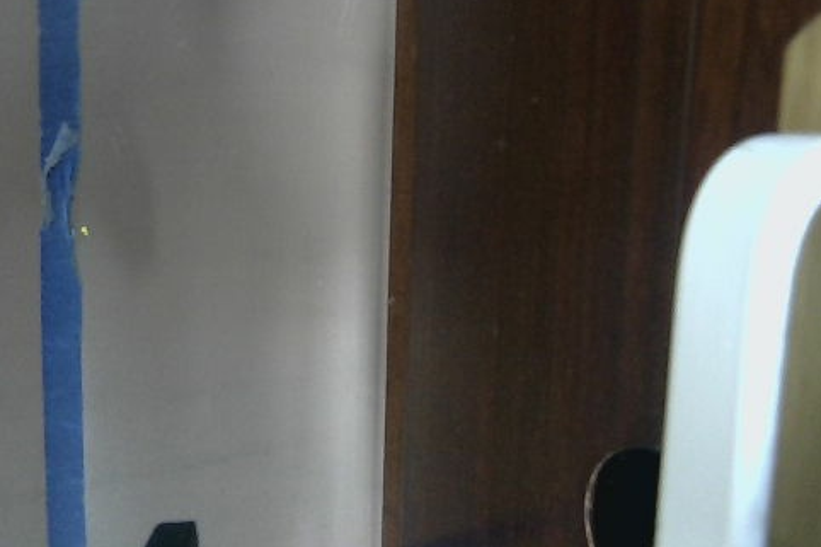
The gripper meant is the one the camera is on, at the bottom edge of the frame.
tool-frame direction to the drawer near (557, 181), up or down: up
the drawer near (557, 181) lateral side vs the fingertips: right
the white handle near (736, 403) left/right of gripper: right
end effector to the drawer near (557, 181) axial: 3.5 centimeters
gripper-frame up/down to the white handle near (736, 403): up by 4.3 centimeters
